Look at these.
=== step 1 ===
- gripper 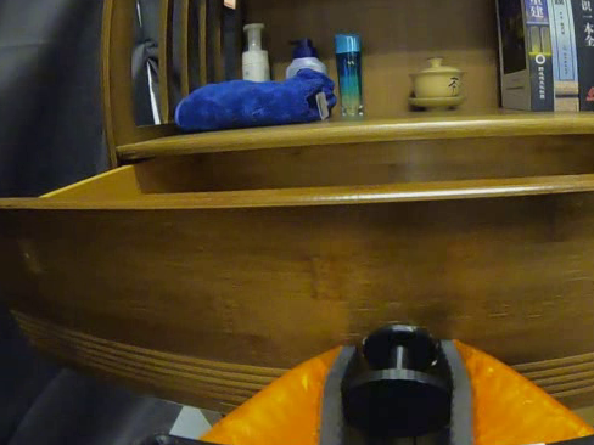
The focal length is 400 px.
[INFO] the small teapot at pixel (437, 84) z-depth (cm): 50.7
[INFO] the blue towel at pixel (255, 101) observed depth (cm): 43.9
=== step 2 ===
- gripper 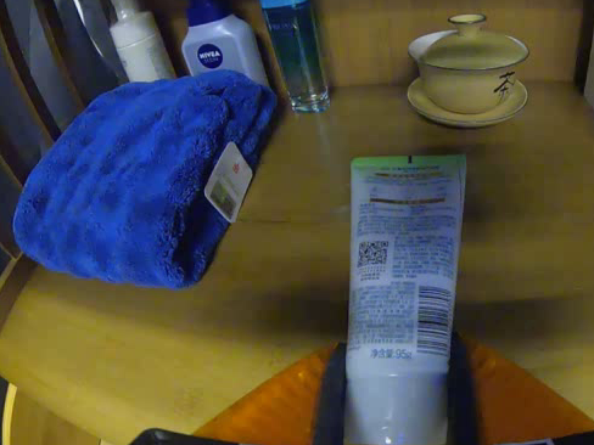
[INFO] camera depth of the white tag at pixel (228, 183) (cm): 25.3
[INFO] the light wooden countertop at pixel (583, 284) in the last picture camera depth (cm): 15.2
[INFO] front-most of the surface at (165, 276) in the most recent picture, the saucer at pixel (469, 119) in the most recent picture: surface at (165, 276) in the most recent picture
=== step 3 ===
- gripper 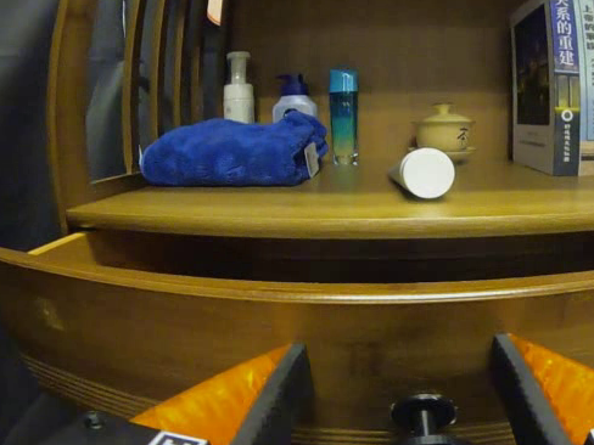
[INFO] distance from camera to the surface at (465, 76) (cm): 51.7
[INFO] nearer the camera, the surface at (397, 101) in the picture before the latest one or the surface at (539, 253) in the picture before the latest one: surface at (539, 253) in the picture before the latest one
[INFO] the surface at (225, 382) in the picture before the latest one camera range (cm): 17.2
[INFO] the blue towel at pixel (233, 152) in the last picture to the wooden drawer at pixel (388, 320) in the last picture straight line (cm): 28.1
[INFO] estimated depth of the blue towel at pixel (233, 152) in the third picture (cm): 38.3
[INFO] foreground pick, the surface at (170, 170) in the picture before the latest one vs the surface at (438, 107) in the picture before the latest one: surface at (170, 170) in the picture before the latest one
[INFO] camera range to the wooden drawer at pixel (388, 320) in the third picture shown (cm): 14.8
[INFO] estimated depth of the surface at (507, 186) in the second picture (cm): 21.4
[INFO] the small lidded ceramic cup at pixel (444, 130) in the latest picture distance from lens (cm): 45.9
